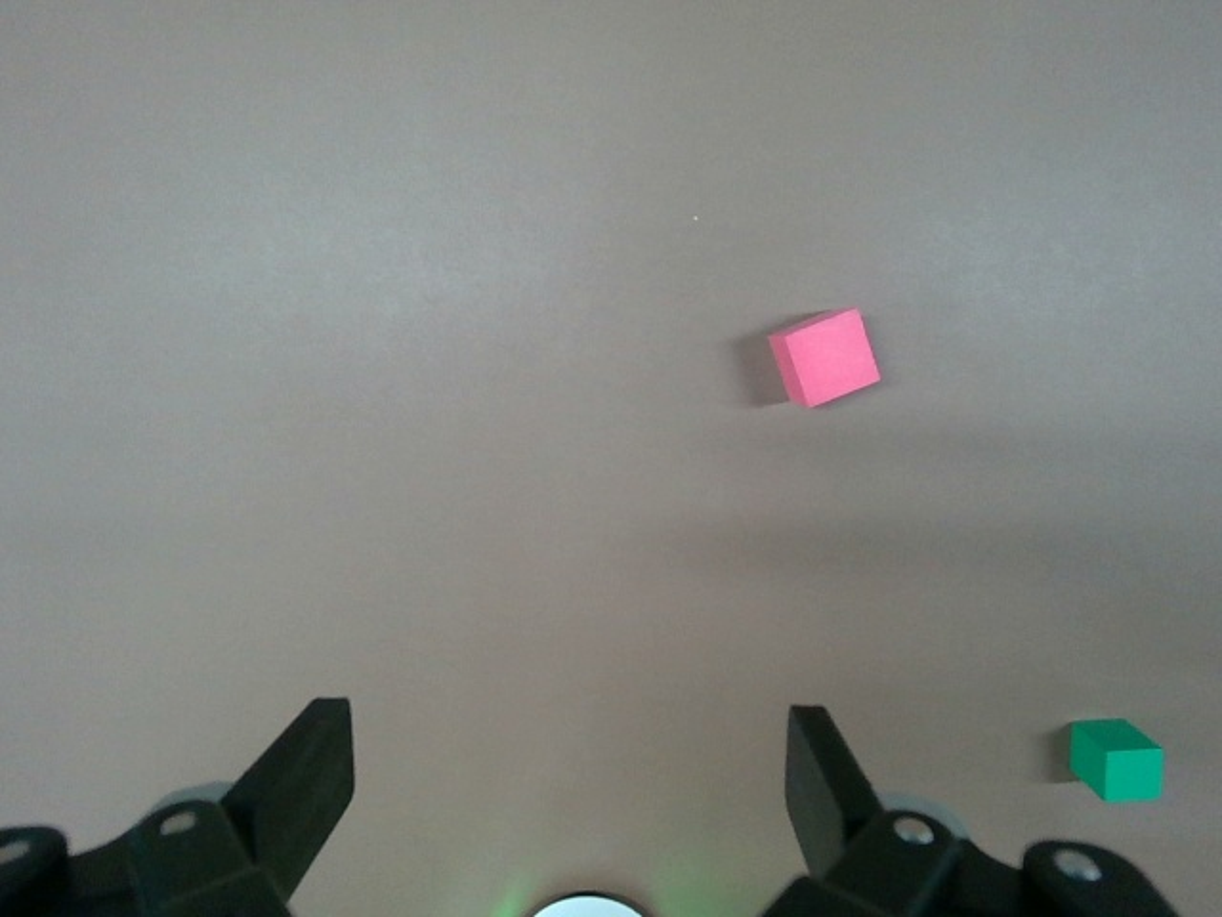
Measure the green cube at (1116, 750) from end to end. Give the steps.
Physical size: about 7.2 cm
Edge pixels: (1116, 719), (1116, 801)
Size in pixels = 801 - 719 = 82 px
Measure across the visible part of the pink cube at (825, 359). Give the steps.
Physical size: about 6.4 cm
Edge pixels: (811, 317), (838, 397)
Size in pixels = sqrt((838 - 811)^2 + (397 - 317)^2) = 84 px
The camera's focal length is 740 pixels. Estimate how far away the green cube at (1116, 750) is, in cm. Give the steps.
Distance = focal length * physical size / size in pixels = 740 * 7.2 / 82 = 65.0 cm
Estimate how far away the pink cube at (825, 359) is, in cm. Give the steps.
Distance = focal length * physical size / size in pixels = 740 * 6.4 / 84 = 56.4 cm
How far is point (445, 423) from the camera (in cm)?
63.2
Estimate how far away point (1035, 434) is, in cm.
63.6
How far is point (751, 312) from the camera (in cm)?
61.6
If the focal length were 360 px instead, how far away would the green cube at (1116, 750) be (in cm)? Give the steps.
Distance = focal length * physical size / size in pixels = 360 * 7.2 / 82 = 31.6 cm
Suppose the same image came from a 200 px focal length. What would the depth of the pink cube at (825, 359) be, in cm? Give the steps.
Distance = focal length * physical size / size in pixels = 200 * 6.4 / 84 = 15.2 cm
